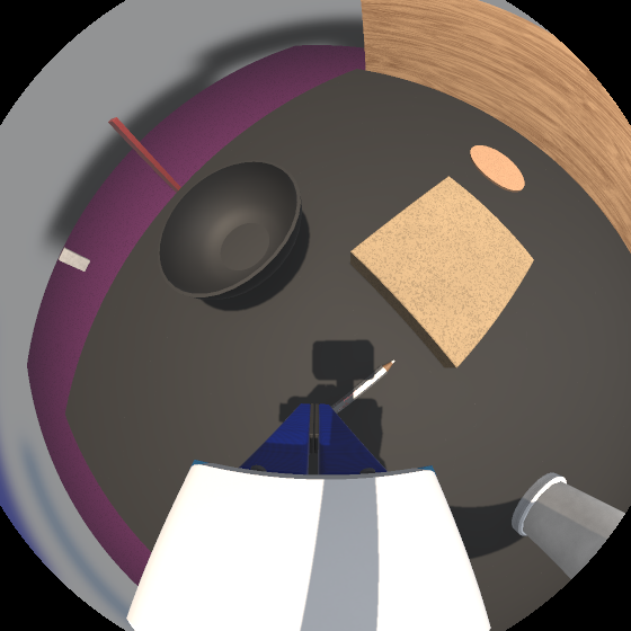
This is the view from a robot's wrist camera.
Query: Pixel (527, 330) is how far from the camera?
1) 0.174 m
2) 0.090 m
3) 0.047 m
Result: 1
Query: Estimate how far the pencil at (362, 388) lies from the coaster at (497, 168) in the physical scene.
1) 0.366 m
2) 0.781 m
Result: 1
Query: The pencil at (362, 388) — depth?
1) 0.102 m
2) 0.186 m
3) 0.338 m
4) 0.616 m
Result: 2
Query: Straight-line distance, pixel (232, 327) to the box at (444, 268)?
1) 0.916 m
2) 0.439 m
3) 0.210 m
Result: 3
